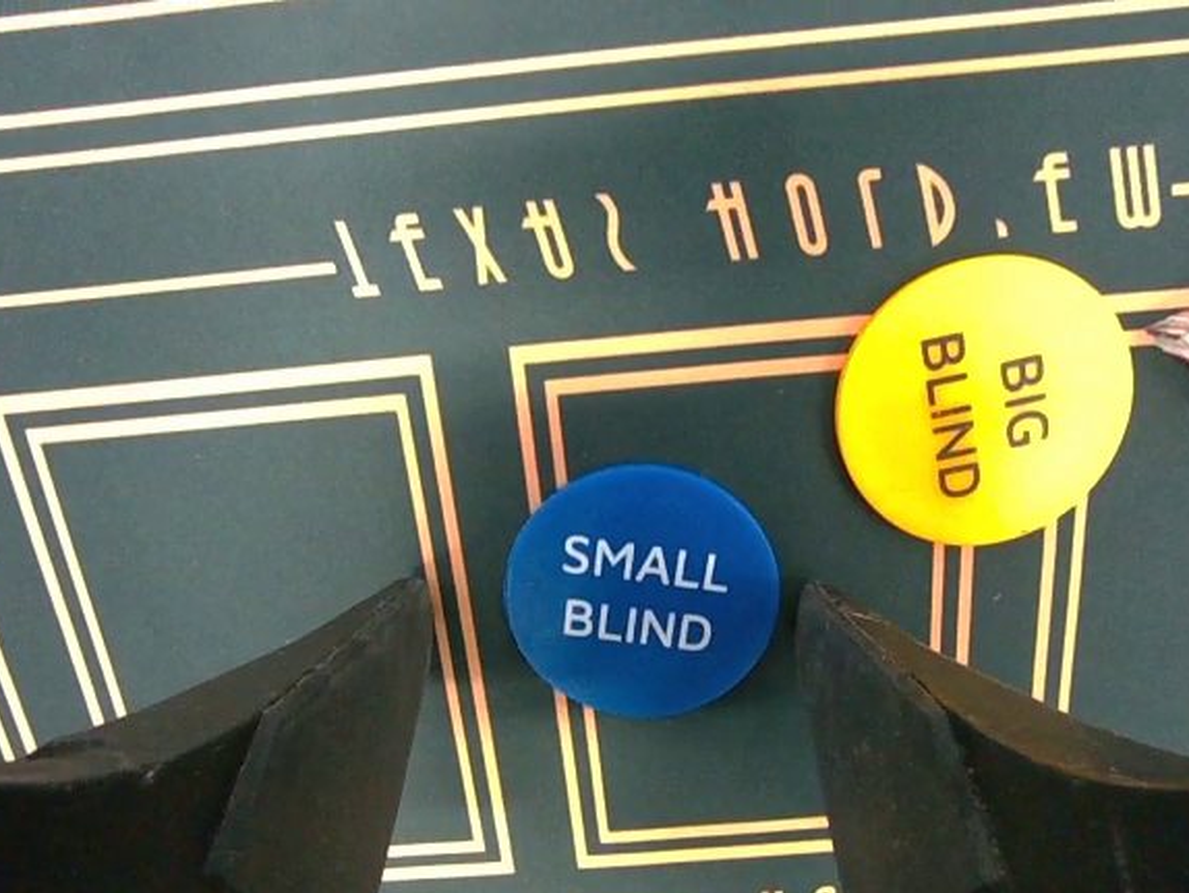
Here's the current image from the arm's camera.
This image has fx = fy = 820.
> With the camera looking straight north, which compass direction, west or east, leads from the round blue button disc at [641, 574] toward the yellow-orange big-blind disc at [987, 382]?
East
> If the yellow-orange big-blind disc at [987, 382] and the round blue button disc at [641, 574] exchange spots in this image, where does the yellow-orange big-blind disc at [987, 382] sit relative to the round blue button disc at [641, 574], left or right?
Left
